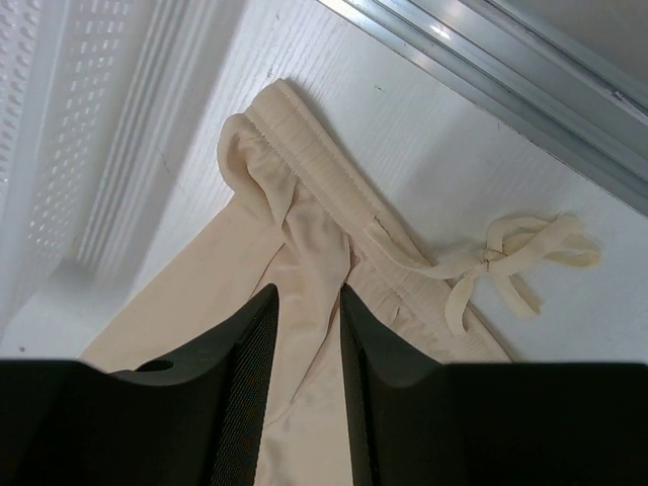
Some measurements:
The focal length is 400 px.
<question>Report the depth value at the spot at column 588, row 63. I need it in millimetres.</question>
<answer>Somewhere near 234 millimetres.</answer>
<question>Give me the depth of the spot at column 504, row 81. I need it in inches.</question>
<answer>It's 9.6 inches away.</answer>
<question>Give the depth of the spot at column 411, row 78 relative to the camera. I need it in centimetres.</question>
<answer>Approximately 24.0 centimetres.</answer>
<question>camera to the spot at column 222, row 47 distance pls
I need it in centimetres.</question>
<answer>Roughly 24.9 centimetres.</answer>
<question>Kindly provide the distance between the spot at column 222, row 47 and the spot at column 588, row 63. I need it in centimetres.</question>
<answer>Somewhere around 22.4 centimetres.</answer>
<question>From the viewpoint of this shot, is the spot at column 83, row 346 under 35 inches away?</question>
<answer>yes</answer>
